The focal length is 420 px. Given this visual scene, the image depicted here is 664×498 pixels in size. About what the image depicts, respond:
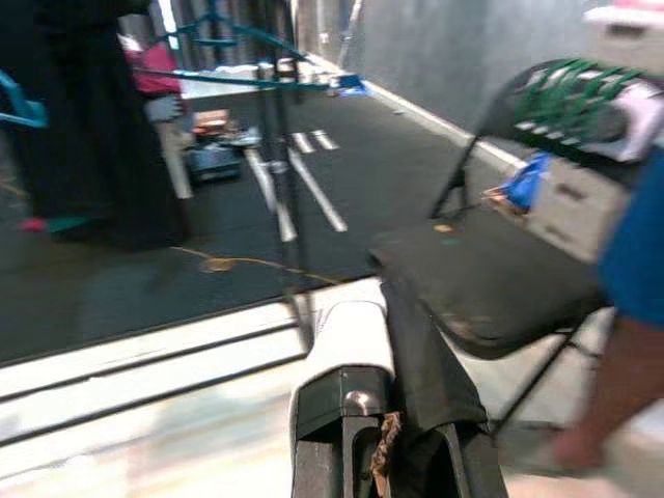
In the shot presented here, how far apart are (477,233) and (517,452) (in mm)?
447

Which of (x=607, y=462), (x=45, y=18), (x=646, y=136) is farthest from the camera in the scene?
(x=607, y=462)

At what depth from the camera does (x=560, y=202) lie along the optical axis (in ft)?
4.01

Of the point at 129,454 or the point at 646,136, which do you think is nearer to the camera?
the point at 646,136

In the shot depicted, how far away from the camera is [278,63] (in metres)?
0.84

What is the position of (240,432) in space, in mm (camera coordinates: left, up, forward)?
(203, -412, 933)

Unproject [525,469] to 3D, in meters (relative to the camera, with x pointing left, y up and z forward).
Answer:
(-0.381, -0.441, 0.831)

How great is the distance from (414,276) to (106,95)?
548 mm

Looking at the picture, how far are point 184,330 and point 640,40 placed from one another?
130.1 cm

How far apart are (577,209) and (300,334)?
2.736 ft

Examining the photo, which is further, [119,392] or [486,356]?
[119,392]

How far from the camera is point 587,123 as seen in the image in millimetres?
667

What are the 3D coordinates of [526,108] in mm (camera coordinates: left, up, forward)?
(-349, 245, 755)

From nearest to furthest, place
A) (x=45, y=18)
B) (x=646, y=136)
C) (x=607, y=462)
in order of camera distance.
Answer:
(x=45, y=18), (x=646, y=136), (x=607, y=462)

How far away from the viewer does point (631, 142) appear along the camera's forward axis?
62.1cm

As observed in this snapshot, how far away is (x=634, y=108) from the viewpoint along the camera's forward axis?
2.010ft

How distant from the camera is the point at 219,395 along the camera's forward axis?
1.02m

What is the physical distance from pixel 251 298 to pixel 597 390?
2.970ft

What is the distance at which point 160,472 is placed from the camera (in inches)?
34.17

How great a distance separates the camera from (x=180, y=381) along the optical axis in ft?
3.50

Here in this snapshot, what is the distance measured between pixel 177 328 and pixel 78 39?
0.90 meters

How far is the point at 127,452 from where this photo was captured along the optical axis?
35.89 inches

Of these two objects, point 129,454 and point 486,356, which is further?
point 129,454
